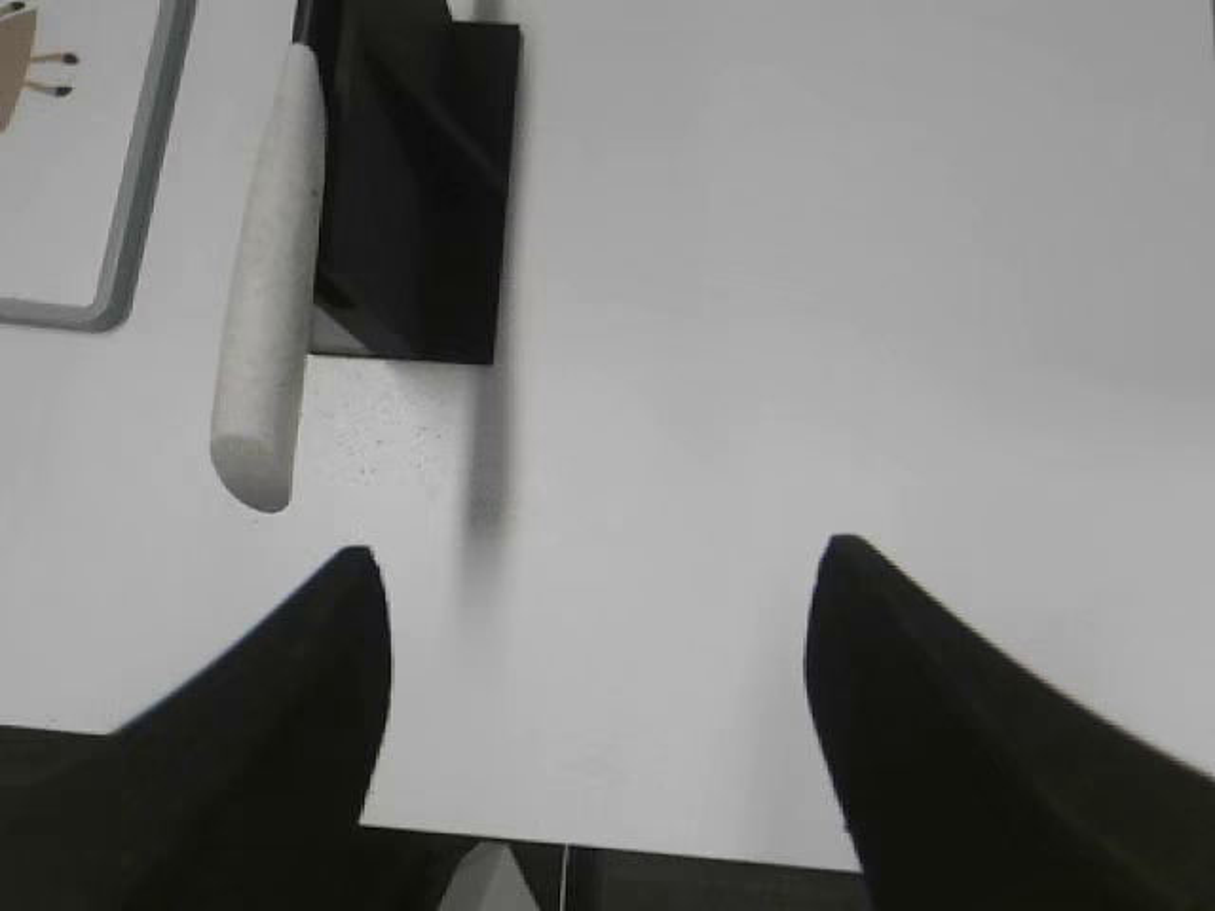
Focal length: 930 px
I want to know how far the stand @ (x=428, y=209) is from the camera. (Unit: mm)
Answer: 380 millimeters
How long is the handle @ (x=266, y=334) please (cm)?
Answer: 13.1 centimeters
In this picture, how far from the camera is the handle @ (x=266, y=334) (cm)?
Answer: 24.4 centimeters
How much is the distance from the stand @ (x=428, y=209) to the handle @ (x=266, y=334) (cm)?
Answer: 15.1 centimeters
